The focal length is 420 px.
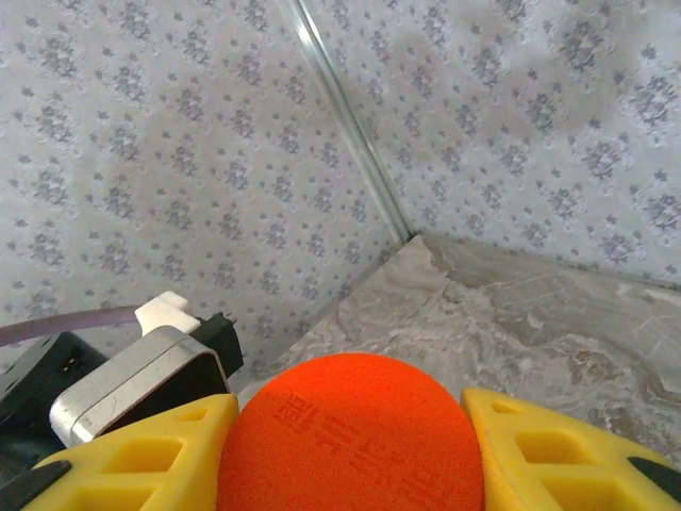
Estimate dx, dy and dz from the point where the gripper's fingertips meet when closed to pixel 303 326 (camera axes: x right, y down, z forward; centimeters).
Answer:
(-7.7, 10.5, 74.0)

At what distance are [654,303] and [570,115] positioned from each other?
24.1 centimetres

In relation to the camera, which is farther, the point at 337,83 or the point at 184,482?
the point at 337,83

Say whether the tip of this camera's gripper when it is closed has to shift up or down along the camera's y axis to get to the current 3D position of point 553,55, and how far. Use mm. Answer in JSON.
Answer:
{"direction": "up", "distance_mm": 251}

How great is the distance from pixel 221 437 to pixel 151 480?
2.0 cm

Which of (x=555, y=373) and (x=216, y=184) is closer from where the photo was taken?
(x=555, y=373)

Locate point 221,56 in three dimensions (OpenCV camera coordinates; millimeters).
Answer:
(-192, -318, 659)

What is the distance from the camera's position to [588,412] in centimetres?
42.0

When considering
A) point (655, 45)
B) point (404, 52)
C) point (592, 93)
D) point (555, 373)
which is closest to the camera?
point (655, 45)

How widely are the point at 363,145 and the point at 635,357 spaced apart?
0.561 meters

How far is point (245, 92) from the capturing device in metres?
0.688

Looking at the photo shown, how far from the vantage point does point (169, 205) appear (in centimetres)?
66.0

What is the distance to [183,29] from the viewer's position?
0.624 m

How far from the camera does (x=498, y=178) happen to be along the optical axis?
0.613 meters

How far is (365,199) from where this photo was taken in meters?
0.854

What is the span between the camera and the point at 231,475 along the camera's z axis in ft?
0.242

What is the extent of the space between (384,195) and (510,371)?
461mm

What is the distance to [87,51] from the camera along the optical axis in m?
0.568

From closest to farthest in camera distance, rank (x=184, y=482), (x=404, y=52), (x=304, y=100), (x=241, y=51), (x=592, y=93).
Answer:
(x=184, y=482) < (x=592, y=93) < (x=404, y=52) < (x=241, y=51) < (x=304, y=100)

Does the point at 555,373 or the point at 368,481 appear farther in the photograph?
the point at 555,373

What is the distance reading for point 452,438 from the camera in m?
0.075

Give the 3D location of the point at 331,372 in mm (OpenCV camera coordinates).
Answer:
(-2, 24, 86)

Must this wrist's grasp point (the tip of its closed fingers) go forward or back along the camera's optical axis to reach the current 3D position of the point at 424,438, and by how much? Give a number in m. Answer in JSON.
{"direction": "back", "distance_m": 0.018}

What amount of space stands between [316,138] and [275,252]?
0.225m

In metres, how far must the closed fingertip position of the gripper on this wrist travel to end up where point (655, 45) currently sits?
0.454

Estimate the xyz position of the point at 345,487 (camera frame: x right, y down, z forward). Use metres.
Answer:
(0.001, 0.040, 0.072)

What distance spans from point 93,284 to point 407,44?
0.583 metres
